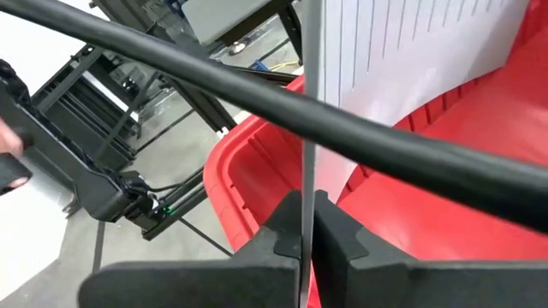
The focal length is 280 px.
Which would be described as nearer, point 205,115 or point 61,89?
point 205,115

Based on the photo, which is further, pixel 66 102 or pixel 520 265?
pixel 66 102

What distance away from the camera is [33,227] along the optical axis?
2.133 meters

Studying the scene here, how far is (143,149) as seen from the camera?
2.642 m

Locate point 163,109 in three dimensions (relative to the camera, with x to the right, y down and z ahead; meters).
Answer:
(-1.286, -0.496, 3.037)

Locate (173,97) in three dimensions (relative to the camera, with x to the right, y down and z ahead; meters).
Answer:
(-1.199, -0.652, 3.106)

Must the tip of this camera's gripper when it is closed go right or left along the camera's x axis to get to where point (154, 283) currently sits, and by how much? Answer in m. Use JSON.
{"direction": "left", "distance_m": 0.026}

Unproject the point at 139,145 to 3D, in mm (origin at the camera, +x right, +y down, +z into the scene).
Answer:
(-1401, -90, 2740)

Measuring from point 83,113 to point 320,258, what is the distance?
106.54 inches

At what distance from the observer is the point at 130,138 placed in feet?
9.019

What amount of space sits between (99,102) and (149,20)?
2547 millimetres

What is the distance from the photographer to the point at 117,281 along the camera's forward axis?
0.035 m

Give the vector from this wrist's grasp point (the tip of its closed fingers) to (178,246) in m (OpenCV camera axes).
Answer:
(-0.602, 0.519, 1.499)

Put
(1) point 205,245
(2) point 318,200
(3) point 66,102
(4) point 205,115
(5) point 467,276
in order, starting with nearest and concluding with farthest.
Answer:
(5) point 467,276, (2) point 318,200, (4) point 205,115, (1) point 205,245, (3) point 66,102

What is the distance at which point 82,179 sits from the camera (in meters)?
0.456

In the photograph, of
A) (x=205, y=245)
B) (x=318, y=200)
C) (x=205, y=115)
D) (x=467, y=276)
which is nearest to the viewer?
(x=467, y=276)

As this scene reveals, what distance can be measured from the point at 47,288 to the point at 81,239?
359mm

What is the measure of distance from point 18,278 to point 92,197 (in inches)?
97.23

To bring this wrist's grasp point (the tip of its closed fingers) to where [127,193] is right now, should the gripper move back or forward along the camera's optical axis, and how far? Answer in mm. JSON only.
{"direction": "forward", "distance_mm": 387}

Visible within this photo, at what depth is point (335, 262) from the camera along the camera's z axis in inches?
2.60

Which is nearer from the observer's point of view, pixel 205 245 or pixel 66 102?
pixel 205 245

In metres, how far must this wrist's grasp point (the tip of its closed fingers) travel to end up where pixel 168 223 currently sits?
0.539

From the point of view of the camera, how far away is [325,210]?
0.280 ft

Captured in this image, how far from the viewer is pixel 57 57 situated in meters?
2.052

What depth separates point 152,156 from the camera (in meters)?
2.457

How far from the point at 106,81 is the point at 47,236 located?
1.477 metres

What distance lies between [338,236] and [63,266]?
2.659 metres
